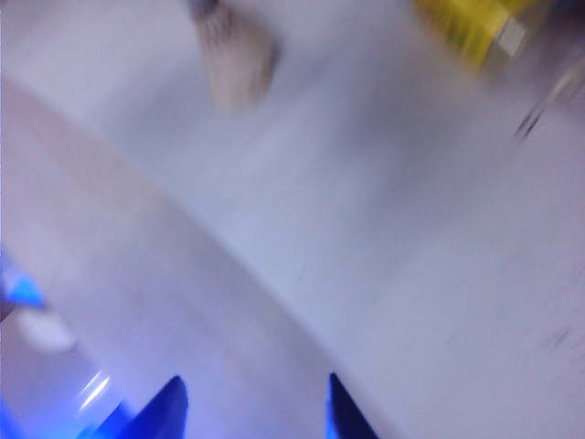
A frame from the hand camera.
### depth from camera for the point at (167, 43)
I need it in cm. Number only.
41

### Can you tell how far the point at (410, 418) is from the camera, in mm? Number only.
268

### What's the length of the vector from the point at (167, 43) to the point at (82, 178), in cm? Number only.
17

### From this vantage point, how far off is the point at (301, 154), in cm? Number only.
34

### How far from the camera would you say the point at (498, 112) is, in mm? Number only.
321

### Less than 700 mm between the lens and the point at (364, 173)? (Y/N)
Y

